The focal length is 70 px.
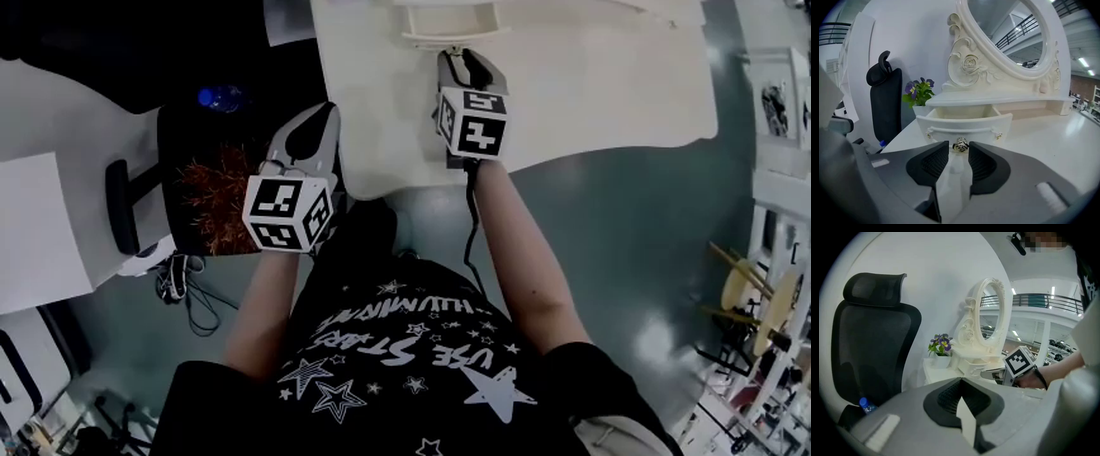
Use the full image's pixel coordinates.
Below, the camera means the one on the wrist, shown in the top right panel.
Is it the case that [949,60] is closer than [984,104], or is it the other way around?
[984,104]

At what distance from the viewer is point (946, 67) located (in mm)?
302

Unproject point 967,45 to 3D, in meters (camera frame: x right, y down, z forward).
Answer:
(0.028, -0.232, 0.188)

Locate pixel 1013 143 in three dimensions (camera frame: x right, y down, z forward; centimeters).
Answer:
(12.7, 7.6, 13.7)

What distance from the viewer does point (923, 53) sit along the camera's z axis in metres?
0.282

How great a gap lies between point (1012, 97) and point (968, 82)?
0.158m

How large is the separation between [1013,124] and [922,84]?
0.333 m

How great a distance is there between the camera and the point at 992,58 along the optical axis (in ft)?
0.643

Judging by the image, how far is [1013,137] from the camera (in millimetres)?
150

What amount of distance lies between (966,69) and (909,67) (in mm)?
350

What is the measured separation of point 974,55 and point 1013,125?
0.271 m

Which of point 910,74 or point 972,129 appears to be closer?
point 972,129

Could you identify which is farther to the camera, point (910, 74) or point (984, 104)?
point (910, 74)

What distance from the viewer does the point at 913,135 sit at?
18.8 cm

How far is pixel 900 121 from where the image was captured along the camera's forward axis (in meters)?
0.287

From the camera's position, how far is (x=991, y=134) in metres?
0.110

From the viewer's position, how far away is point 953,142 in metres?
0.116
